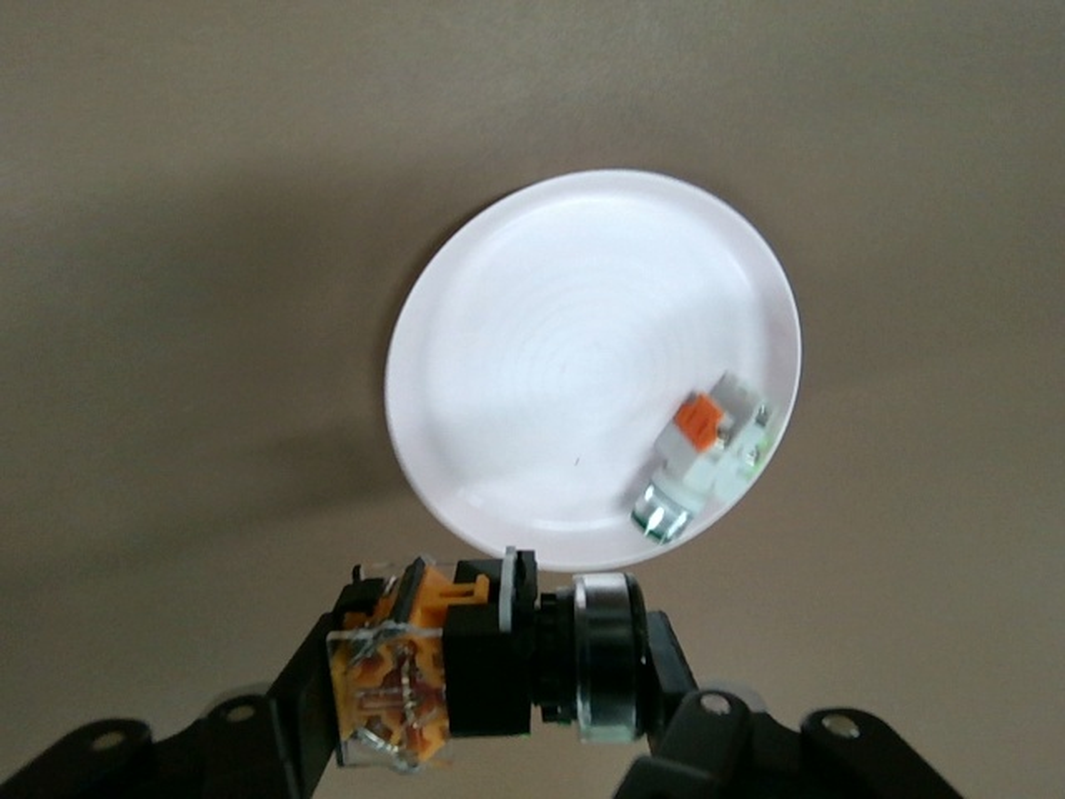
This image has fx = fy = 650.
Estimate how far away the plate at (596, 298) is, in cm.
28.7
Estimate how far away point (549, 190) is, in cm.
25.7
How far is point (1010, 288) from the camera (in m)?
0.32
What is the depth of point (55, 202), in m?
0.24
